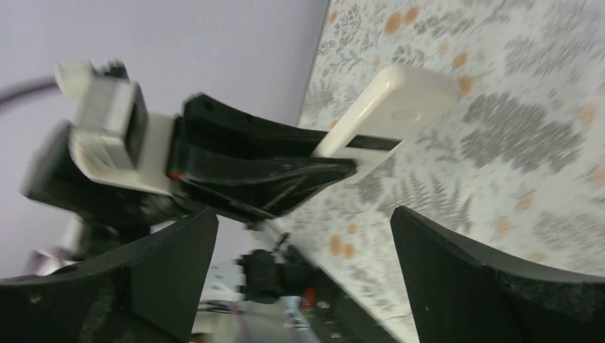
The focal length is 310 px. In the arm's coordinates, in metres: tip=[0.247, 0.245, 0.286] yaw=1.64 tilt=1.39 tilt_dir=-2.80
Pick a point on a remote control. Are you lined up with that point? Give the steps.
Remote control: at (399, 108)
Where the gripper would land if lowered vertically: (548, 251)
Offset right in the picture ≈ 0.027 m, after correcting for the viewing angle (in raw pixels, the point is left of the landing spot)
Offset up in the picture ≈ 0.061 m
Picture right, in the arm's axes = (cos(yaw), sin(yaw)) = (cos(1.64), sin(1.64)) = (-0.069, 0.998)
Picture up, in the arm's axes = (-sin(yaw), cos(yaw)) = (-0.998, -0.069)
Move = offset right × picture right + offset up × picture up = 0.027 × (-0.069, 0.998) + 0.061 × (-0.998, -0.069) = (-0.063, 0.023) m
Target = tip + move = (0.247, 0.245) + (-0.063, 0.023) = (0.184, 0.268) m
Length of the move = √((-0.063)² + 0.023²) = 0.067 m
Lined up (within 0.02 m)? 0.067 ≥ 0.02, so no
